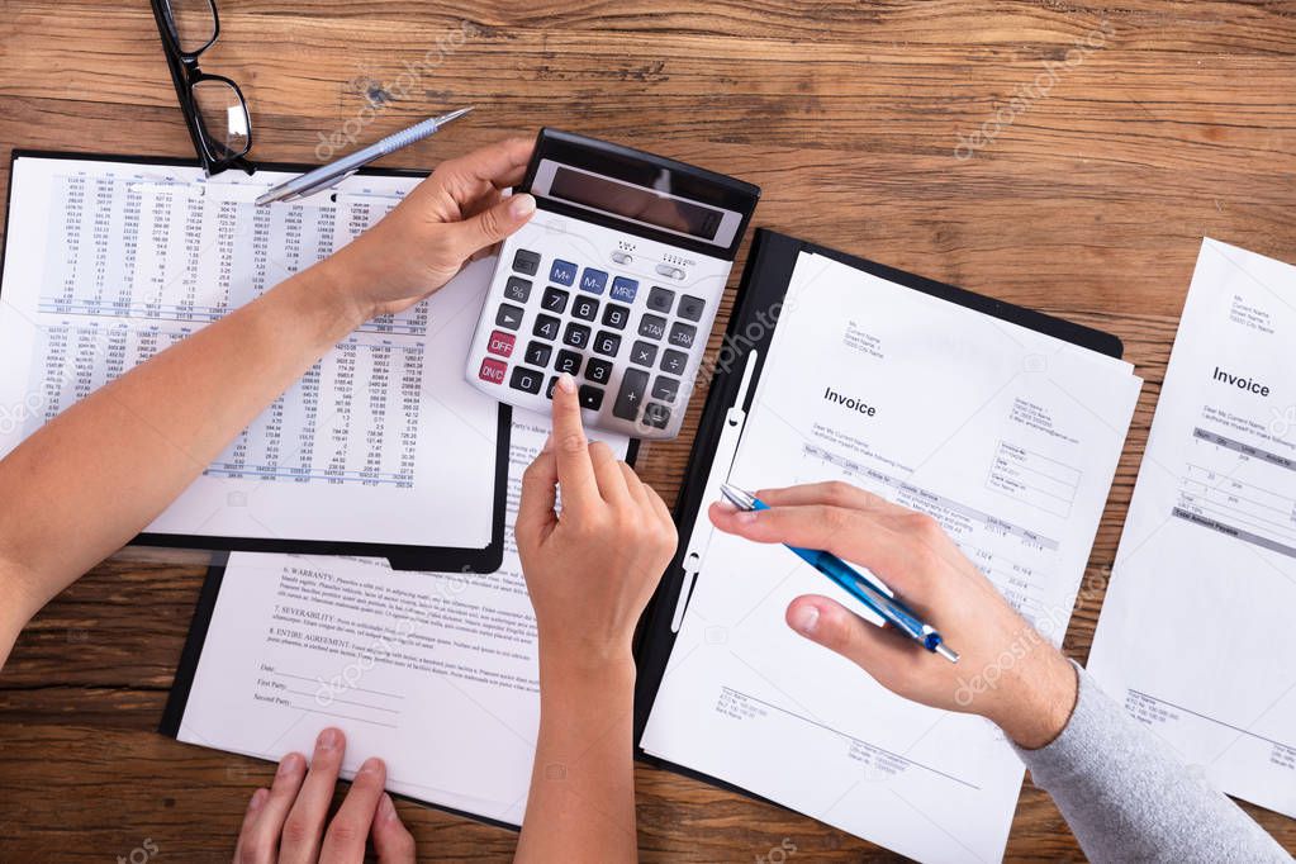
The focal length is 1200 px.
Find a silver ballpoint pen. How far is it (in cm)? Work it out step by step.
Position in the image: (355, 161)
Endpoints: (260, 205), (471, 109)
Size in pixels = √((471 - 260)² + (205 - 109)²) = 232 px
Real size ≈ 13.1 cm
Distance from the camera = focal length · real size / size in pixels = 1200 · 13.1 / 232 = 67.8 cm
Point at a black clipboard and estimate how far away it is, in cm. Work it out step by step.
Position in the image: (724, 395)
Endpoints: (634, 737), (891, 267)
Size in pixels = √((891 - 634)² + (737 - 267)²) = 536 px
Real size ≈ 31.2 cm
Distance from the camera = focal length · real size / size in pixels = 1200 · 31.2 / 536 = 69.9 cm
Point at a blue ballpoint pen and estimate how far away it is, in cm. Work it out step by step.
Position in the image: (855, 584)
Endpoints: (721, 485), (957, 659)
Size in pixels = √((957 - 721)² + (659 - 485)²) = 293 px
Real size ≈ 14.4 cm
Distance from the camera = focal length · real size / size in pixels = 1200 · 14.4 / 293 = 59.0 cm
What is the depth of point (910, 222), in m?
0.706
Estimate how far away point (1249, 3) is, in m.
0.710
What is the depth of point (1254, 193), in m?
0.712
